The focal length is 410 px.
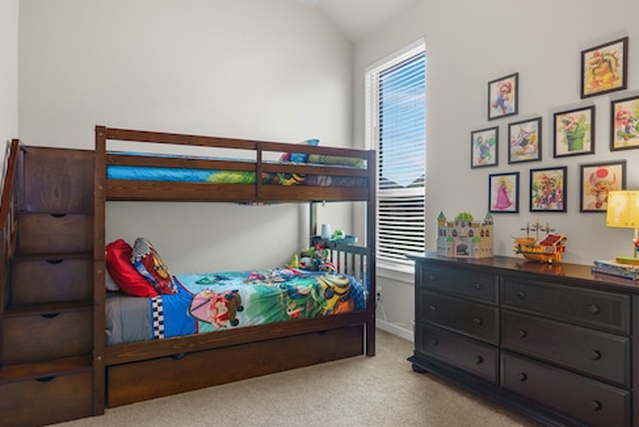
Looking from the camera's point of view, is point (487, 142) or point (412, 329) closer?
point (487, 142)

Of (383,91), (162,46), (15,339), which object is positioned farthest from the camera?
(383,91)

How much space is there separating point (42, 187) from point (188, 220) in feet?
3.81

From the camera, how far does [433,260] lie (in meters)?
2.81

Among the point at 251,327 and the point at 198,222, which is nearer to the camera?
the point at 251,327

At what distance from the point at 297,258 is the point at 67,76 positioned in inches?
97.9

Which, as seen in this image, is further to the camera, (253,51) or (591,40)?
(253,51)

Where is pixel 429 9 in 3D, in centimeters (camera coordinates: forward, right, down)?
(359, 96, -178)

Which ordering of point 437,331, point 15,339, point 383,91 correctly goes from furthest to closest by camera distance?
1. point 383,91
2. point 437,331
3. point 15,339

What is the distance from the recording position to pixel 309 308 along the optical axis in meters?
3.04

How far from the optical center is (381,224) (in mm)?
4250

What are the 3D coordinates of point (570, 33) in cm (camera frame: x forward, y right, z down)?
(257, 155, -112)

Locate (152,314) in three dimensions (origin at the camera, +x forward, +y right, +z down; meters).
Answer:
(2.51, -1.03, 0.62)

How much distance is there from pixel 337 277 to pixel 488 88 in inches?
72.6

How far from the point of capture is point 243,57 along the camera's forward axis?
4.00 meters

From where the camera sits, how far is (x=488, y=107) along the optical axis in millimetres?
3086

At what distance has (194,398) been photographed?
2525mm

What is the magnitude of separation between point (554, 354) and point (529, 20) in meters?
2.15

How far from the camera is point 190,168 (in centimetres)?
259

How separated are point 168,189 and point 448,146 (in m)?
2.23

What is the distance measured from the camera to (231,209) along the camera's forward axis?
391 cm

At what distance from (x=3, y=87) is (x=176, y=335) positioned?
1.96 metres

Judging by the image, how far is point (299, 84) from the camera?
4300 millimetres
